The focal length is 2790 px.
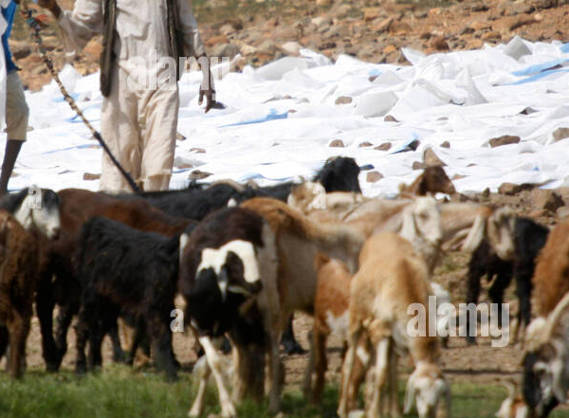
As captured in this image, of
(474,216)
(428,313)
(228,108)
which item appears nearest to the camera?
(428,313)

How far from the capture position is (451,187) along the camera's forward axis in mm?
16366

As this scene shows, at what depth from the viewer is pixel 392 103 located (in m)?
23.6

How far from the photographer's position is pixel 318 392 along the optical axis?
12.4 metres

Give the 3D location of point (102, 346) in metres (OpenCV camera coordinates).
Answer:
(-1.05, 0.80, 16.19)

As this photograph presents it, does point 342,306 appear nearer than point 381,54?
Yes

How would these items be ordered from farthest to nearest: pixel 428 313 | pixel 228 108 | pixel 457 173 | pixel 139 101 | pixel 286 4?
pixel 286 4
pixel 228 108
pixel 457 173
pixel 139 101
pixel 428 313

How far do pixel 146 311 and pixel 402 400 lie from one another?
1648mm

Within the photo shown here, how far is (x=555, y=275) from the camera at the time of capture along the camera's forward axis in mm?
12327

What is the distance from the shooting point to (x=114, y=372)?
14089 millimetres

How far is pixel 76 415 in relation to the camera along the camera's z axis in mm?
12557

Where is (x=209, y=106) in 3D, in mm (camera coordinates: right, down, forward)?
(-463, -629, 17140)

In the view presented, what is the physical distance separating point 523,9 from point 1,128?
11.6 m

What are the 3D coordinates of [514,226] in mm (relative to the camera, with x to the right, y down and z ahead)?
(1161, 85, 14174)

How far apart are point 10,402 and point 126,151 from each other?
486cm

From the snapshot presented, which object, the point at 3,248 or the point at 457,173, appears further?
the point at 457,173

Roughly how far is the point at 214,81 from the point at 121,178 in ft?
32.1

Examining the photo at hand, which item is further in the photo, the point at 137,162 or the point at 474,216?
the point at 137,162

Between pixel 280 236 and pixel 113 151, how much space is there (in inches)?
189

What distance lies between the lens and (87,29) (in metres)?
17.3

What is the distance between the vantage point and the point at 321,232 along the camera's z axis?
1315cm

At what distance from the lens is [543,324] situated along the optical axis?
11476 mm

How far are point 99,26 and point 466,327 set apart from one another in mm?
3554
